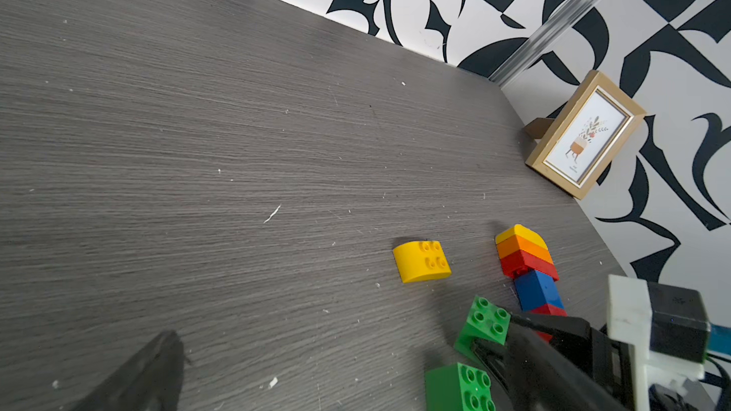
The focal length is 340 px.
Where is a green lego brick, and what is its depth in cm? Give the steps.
Location: (459, 385)
Opposite edges: (426, 401), (490, 391)
Size in pixels = √((490 − 426)² + (401 − 391)²) = 65 px
Physical size ≈ 4.9 cm
Depth = focal length × physical size ÷ size in pixels = 340 × 4.9 ÷ 65 = 25.6 cm
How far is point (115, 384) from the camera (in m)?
0.072
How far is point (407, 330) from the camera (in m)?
0.299
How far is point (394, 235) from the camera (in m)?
0.359
